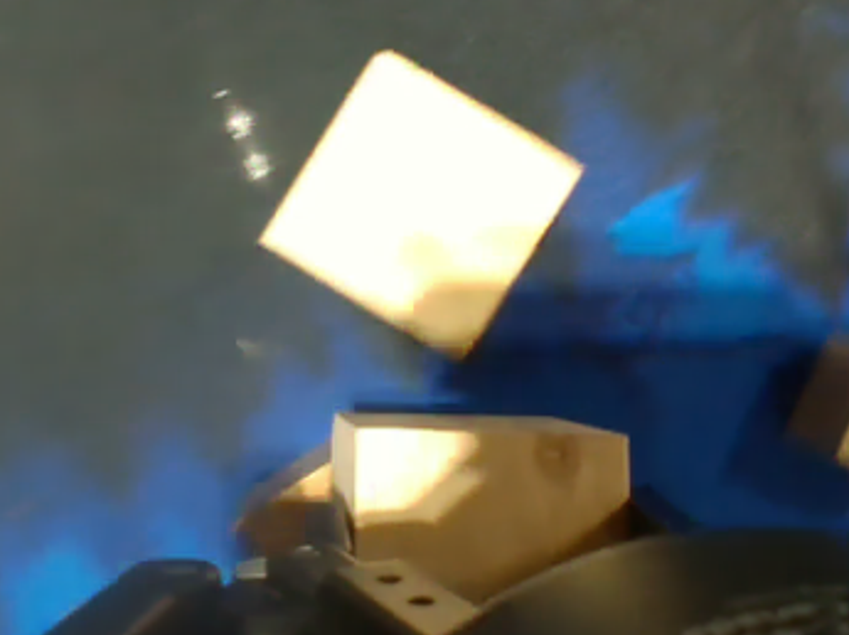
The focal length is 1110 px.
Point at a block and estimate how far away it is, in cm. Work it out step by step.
Pixel: (431, 190)
Edges: (320, 143), (522, 266)
Span in the image = sqrt((522 - 320)^2 + (266 - 143)^2) = 237 px
Real span: about 5.0 cm
Distance = focal length * real span / span in the image = 1110 * 5.0 / 237 = 23.4 cm
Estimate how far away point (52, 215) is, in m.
0.288
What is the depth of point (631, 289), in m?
0.286
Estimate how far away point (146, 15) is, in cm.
28.4
